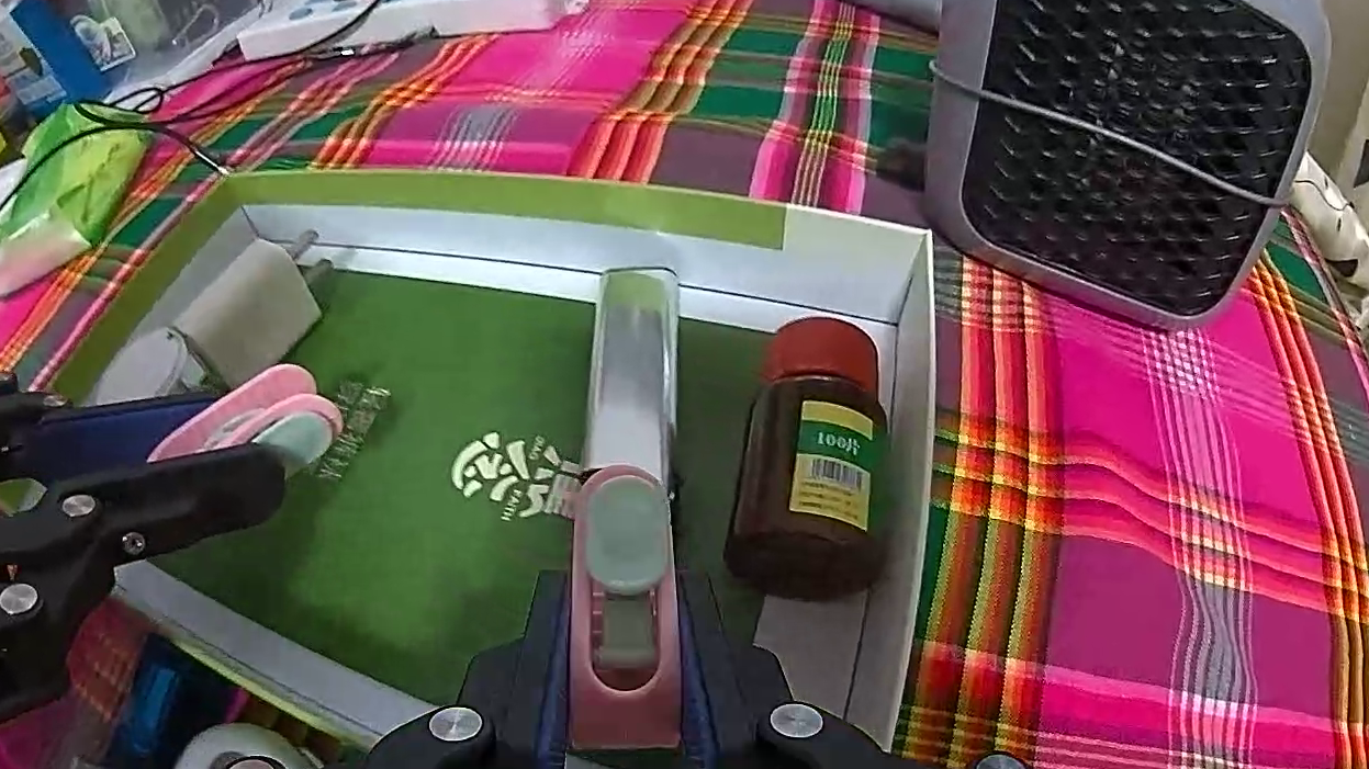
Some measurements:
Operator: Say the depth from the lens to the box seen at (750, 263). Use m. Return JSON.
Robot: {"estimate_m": 0.177}
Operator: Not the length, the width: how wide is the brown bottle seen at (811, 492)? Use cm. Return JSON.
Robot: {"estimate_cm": 2.8}
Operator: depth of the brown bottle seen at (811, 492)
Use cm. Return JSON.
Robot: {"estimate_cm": 11.8}
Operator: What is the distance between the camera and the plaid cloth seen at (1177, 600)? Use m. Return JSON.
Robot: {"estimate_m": 0.121}
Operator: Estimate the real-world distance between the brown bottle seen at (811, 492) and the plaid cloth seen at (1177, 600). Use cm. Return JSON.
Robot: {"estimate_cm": 11.0}
